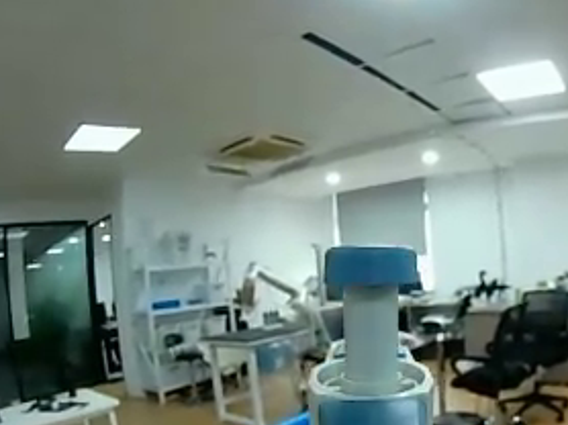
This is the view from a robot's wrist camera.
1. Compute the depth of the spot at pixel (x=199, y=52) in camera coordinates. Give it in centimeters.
roughly 262.7 cm
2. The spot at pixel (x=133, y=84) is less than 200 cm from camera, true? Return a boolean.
false
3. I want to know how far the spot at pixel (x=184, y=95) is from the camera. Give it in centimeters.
roughly 323.3 cm
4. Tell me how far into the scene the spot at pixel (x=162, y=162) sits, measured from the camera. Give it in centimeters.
roughly 481.6 cm
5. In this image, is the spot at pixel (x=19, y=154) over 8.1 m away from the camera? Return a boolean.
false
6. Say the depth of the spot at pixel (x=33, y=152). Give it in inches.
roughly 147.4 in
